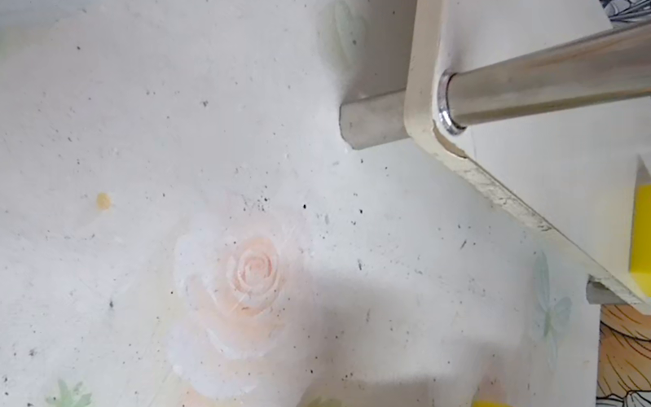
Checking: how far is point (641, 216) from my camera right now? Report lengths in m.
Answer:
0.562
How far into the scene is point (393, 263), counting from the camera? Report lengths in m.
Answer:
0.366
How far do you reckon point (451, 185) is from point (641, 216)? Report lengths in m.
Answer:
0.242
